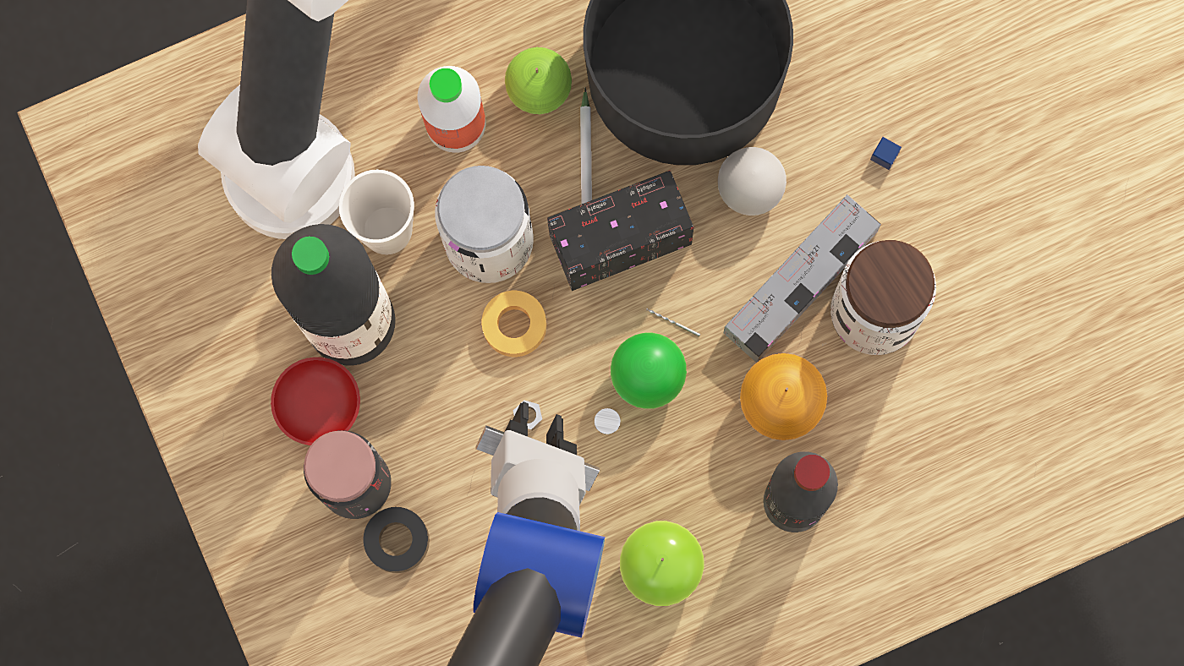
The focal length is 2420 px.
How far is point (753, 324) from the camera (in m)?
2.320
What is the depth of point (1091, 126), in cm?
238.8
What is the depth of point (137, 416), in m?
3.208
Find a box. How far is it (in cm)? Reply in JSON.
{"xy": [621, 230], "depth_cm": 229.5}
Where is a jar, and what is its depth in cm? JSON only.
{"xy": [485, 224], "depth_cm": 223.4}
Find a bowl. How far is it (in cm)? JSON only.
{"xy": [315, 399], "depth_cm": 234.6}
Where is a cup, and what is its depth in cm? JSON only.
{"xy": [378, 210], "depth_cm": 237.9}
